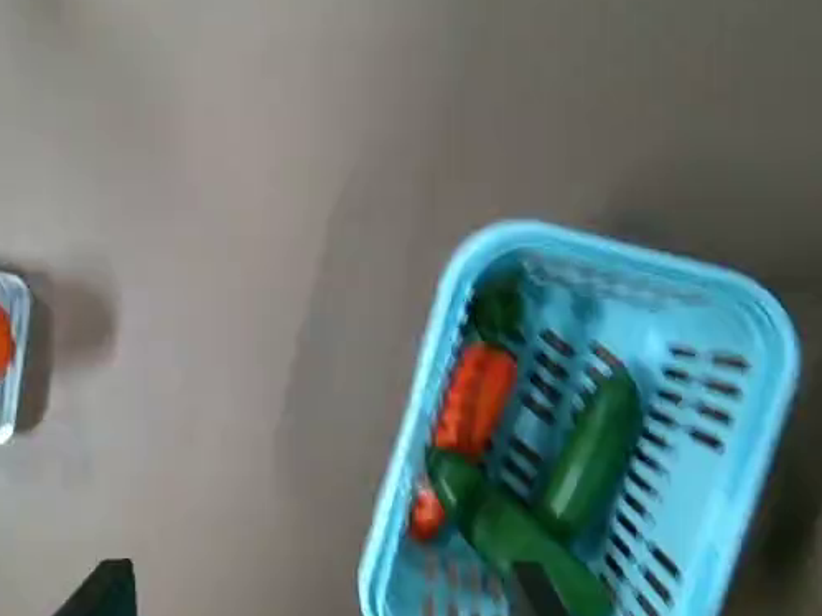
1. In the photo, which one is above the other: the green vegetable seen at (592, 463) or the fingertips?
the green vegetable seen at (592, 463)
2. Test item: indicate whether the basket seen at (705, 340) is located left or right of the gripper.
right
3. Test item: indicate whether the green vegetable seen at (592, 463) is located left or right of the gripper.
right
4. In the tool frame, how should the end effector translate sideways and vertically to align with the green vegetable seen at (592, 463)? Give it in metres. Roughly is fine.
0.18 metres to the right, then 0.07 metres down
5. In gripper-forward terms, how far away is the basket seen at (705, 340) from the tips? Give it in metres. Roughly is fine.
0.28 metres
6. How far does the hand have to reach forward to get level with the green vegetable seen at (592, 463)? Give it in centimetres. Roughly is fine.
31 centimetres
